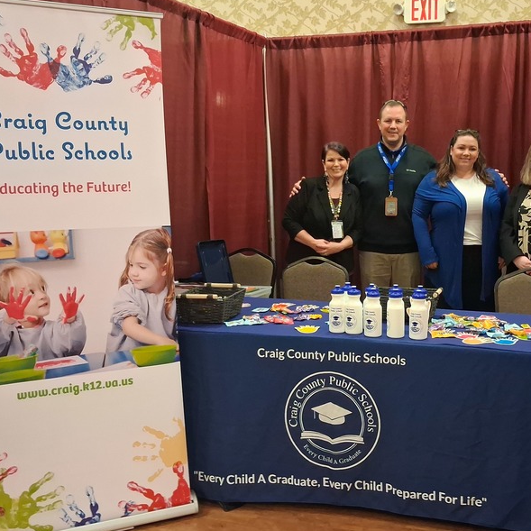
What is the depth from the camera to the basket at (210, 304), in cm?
335.3
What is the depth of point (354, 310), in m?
3.067
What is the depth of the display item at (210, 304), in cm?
335.3
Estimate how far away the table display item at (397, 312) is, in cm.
303.4
